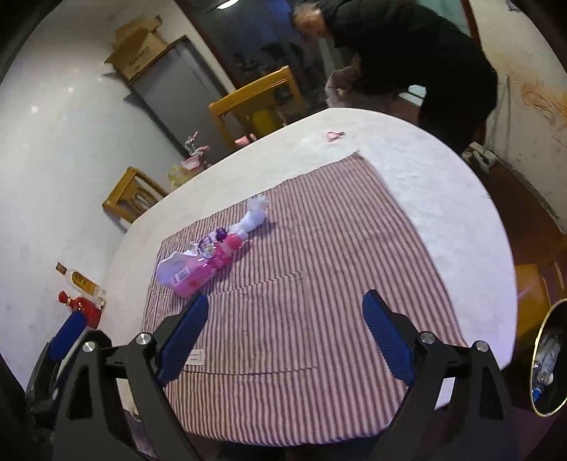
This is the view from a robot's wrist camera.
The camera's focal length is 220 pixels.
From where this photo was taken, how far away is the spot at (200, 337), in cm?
33.2 centimeters
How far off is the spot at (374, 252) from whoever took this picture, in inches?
11.6 inches
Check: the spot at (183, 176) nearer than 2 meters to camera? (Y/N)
Y
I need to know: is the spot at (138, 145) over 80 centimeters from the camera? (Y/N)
Y
